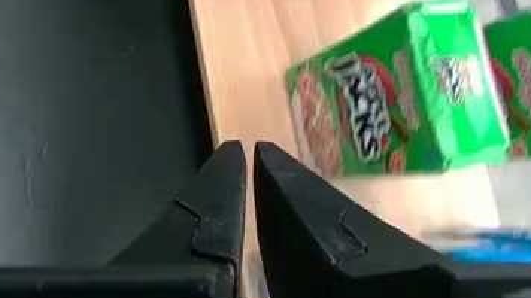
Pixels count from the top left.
Question: Is the green cereal box at column 391, row 94 small enough across to fit a 30 millimetres opening? Yes or no?
Answer: No

Question: The green cereal box at column 391, row 94 is how far from the camera?
Answer: The estimated depth of the green cereal box at column 391, row 94 from the camera is 230 millimetres.

